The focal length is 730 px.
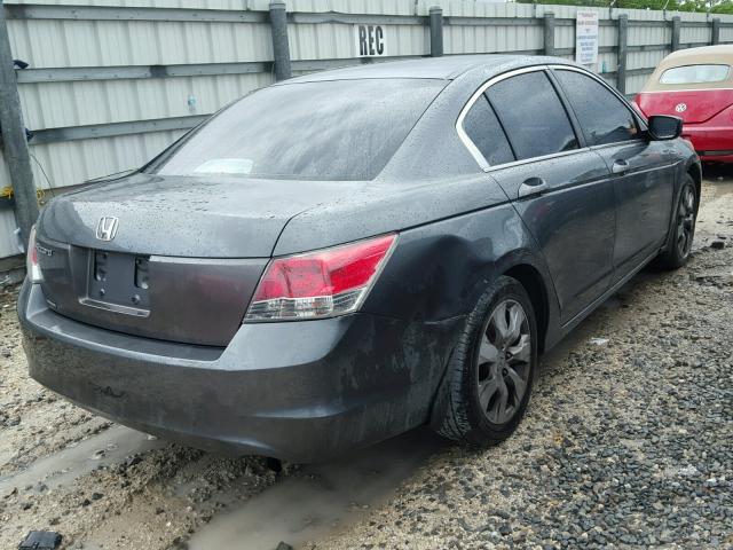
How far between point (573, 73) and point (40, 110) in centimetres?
418

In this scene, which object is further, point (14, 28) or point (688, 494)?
point (14, 28)

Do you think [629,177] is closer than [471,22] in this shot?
Yes

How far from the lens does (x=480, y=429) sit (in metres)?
2.88

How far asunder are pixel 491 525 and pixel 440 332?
27.4 inches

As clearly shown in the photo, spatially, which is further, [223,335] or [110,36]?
[110,36]

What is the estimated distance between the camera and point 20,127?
5.48 meters

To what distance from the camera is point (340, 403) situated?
2301 millimetres

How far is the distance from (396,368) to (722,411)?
172cm

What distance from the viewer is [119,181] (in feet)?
10.4

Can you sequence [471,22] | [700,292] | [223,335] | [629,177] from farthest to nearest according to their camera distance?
[471,22], [700,292], [629,177], [223,335]

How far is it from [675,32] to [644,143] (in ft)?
45.2

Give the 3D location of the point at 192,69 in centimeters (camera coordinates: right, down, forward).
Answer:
(-164, -195, 694)

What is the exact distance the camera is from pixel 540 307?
133 inches

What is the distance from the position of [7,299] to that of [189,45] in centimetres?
286

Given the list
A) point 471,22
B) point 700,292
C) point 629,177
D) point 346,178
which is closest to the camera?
point 346,178

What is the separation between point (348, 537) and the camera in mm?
2568

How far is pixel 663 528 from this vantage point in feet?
8.19

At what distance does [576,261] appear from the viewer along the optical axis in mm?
3553

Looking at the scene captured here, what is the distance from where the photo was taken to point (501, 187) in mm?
3018

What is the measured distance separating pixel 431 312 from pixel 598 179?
1.67 metres

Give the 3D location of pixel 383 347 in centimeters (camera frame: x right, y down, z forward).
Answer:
(5, 24, 239)

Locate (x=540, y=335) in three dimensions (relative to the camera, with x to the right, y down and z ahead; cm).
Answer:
(81, 28, 341)
